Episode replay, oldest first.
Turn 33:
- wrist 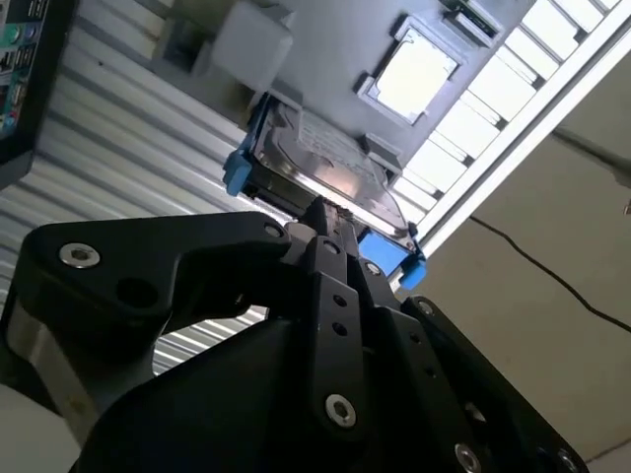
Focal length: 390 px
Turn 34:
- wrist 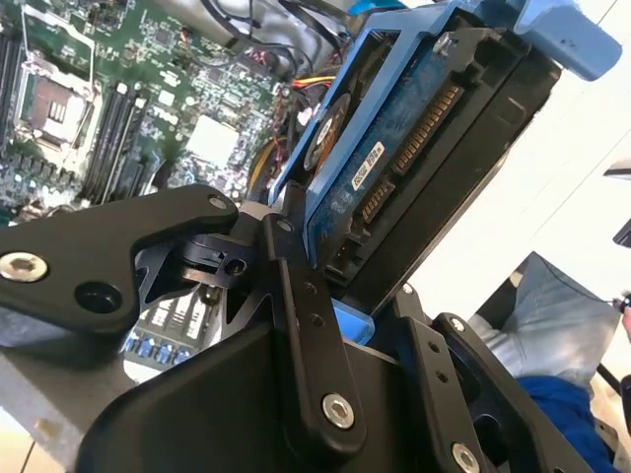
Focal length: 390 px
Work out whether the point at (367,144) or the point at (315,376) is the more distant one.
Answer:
the point at (367,144)
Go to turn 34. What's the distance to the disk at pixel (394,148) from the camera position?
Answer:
about 4.2 inches
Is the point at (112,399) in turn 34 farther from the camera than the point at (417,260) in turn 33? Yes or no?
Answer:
no
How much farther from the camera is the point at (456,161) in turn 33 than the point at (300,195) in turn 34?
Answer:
7.7 inches
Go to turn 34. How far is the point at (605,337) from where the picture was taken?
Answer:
about 37.9 inches
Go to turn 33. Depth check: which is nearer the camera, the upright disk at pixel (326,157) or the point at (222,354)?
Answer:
the point at (222,354)
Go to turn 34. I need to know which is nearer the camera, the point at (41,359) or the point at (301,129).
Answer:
the point at (41,359)
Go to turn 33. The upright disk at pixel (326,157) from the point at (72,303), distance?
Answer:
about 6.9 inches
